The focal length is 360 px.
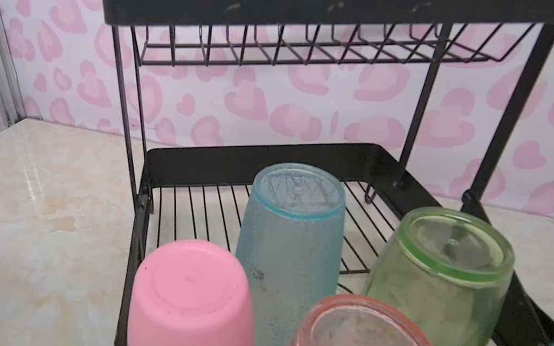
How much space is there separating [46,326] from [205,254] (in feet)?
0.644

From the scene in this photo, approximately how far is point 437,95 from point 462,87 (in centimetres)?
2.6

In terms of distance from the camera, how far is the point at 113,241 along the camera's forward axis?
0.371 meters

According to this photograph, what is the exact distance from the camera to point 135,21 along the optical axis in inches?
6.11

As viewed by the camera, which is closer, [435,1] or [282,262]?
[435,1]

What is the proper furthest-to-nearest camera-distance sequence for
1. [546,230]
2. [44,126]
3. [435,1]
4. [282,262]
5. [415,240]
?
[44,126], [546,230], [415,240], [282,262], [435,1]

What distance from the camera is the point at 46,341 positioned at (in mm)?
262

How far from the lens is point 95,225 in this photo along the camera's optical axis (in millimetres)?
388

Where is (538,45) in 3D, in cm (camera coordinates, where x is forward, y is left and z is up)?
(27.9, -15.7, 7.3)

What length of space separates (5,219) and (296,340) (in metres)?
0.387

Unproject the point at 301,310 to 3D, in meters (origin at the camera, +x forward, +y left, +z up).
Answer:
(0.245, -0.014, -0.085)

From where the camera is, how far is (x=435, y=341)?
9.83 inches

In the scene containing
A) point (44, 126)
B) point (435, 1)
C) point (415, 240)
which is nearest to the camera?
point (435, 1)

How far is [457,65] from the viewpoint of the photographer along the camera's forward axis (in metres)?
0.500

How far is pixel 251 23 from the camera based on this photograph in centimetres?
17.0

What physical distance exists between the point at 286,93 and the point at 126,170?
0.829 feet

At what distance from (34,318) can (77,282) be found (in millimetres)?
50

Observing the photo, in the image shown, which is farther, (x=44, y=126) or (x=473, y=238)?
(x=44, y=126)

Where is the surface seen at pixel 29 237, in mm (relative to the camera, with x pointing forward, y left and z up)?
(353, 278, -68)

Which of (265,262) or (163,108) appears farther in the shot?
(163,108)

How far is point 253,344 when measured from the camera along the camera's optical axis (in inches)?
7.65

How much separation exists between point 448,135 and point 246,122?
266mm

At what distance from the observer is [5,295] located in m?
0.289
